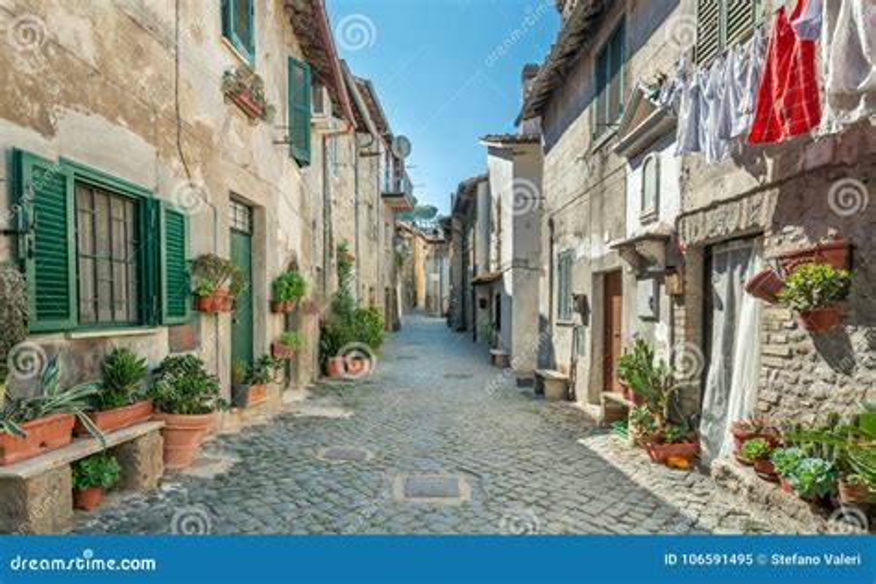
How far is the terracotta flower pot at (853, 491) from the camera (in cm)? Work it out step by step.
Opposite edges: (837, 491), (868, 491)
Physical size ≈ 19.4 cm
Apparent size = 868 - 837 = 31 px
Focal length ≈ 440 px
Depth = focal length · physical size / apparent size = 440 · 19.4 / 31 = 275.4 cm
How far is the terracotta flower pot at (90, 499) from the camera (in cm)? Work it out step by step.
Opposite edges: (73, 496), (103, 496)
Physical size ≈ 23.1 cm
Apparent size = 103 - 73 = 30 px
Depth = focal length · physical size / apparent size = 440 · 23.1 / 30 = 338.8 cm
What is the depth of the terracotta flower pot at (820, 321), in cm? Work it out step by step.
Opposite edges: (801, 322), (841, 315)
Physical size ≈ 28.8 cm
Apparent size = √((841 - 801)² + (322 - 315)²) = 41 px
Depth = focal length · physical size / apparent size = 440 · 28.8 / 41 = 309.1 cm
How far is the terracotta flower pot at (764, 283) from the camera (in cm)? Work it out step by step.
Opposite edges: (745, 284), (779, 297)
Physical size ≈ 29.3 cm
Apparent size = √((779 - 745)² + (297 - 284)²) = 36 px
Depth = focal length · physical size / apparent size = 440 · 29.3 / 36 = 358.1 cm
